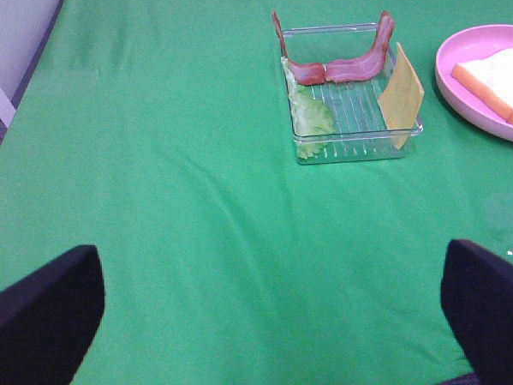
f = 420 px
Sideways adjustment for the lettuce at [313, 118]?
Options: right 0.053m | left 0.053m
right 0.053m
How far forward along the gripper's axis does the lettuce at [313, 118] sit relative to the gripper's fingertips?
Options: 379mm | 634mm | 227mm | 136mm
379mm
